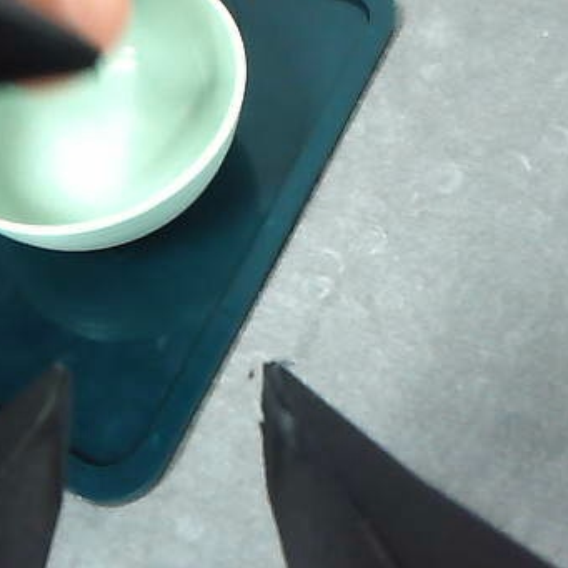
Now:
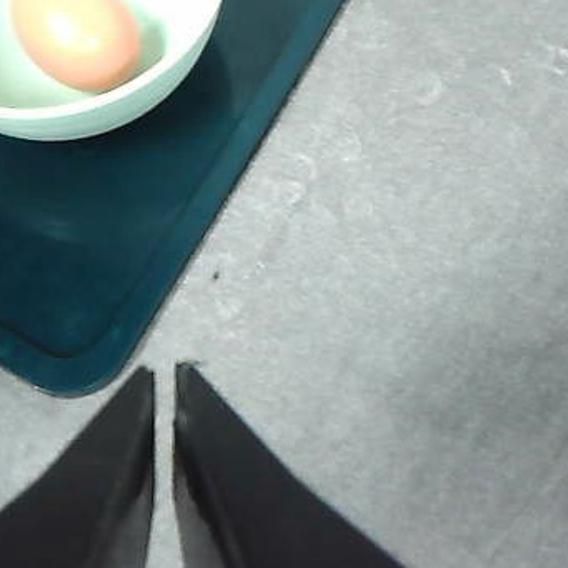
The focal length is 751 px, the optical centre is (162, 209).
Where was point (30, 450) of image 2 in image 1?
[76, 562]
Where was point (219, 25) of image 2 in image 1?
[240, 128]
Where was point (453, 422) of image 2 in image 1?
[502, 518]
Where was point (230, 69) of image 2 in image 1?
[253, 168]
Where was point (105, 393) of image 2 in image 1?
[147, 500]
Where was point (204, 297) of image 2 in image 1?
[240, 397]
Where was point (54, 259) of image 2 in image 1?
[91, 364]
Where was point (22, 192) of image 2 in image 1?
[59, 299]
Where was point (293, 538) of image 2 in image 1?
on the gripper
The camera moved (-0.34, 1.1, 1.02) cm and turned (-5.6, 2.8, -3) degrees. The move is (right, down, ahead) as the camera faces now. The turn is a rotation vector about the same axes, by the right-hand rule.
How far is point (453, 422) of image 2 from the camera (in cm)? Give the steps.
In image 1: (502, 518)
Lens distortion: small
With the camera's turn undone = (502, 518) rotated by (5.6, -2.8, 3) degrees = (434, 445)
Shift in y = 445 − 422 = 23 px
Pixels from centre = 445 − 209 = 236 px
Depth = (focal length × move down − pixels from centre × move ahead) / shift = (751 × 1.1 − 236 × 1.02) / 23 = (826.1 − 240.72) / 23 = 585.38 / 23 = 25.5 cm
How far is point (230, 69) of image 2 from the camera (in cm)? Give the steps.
In image 1: (253, 168)
Lens distortion: small
With the camera's turn undone = (253, 168) rotated by (5.6, -2.8, 3) degrees = (221, 98)
Shift in y = 98 − 69 = 29 px
Pixels from centre = 98 − 209 = -111 px
Depth = (focal length × move down − pixels from centre × move ahead) / shift = (751 × 1.1 − (-111) × 1.02) / 29 = (826.1 − (-113.22)) / 29 = 939.32 / 29 = 32.4 cm
